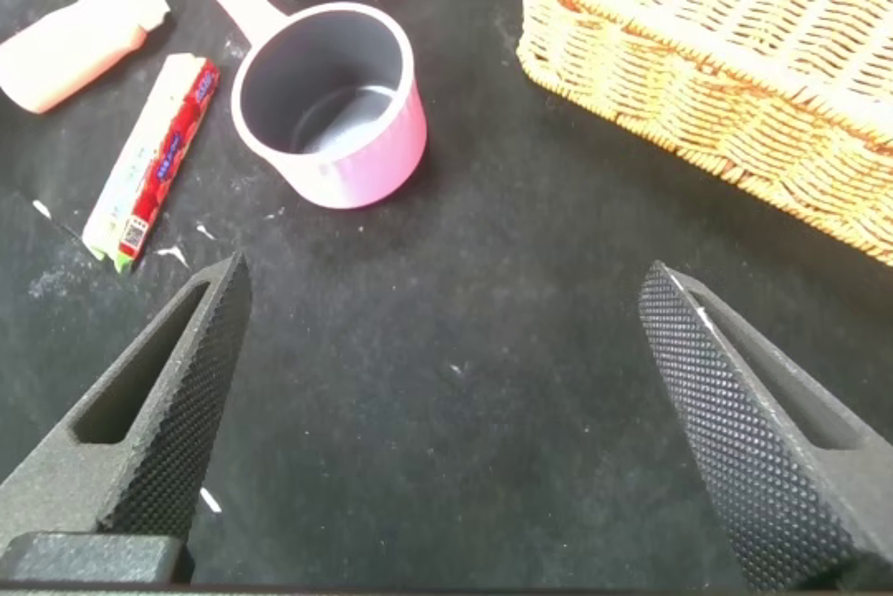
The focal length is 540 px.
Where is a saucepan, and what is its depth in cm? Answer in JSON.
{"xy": [329, 118], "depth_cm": 30.4}
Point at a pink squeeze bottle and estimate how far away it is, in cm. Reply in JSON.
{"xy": [57, 55], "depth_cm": 33.9}
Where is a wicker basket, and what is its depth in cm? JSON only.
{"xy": [778, 88], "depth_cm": 18.2}
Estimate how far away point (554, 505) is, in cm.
22.0
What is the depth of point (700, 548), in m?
0.20
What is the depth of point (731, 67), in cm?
18.7
